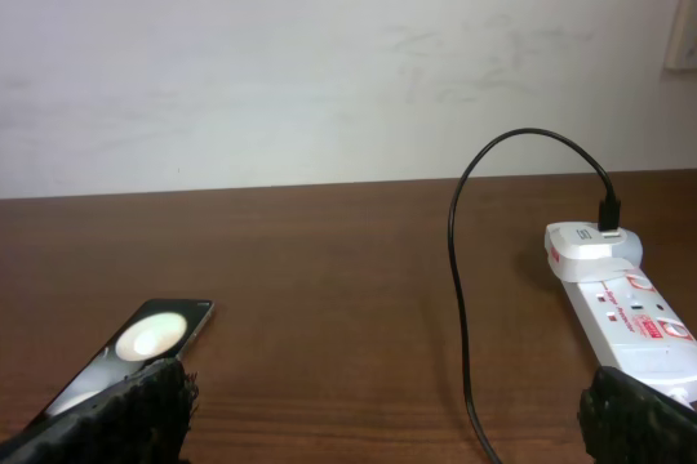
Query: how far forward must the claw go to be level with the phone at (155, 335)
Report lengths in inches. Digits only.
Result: 8.4
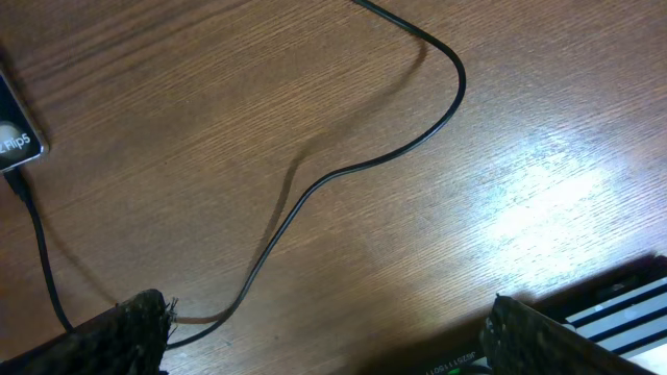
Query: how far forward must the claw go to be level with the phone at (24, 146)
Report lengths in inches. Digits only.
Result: 6.7
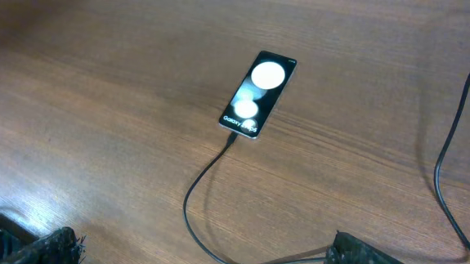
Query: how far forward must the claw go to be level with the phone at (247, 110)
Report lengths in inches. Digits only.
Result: 14.1
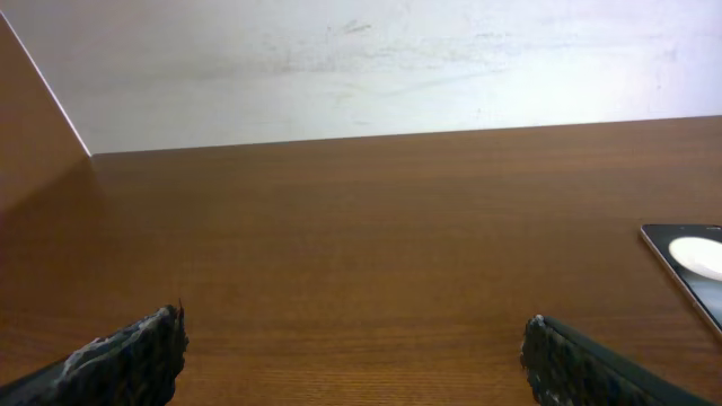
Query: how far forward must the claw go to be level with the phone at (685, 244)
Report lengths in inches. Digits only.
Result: 8.5
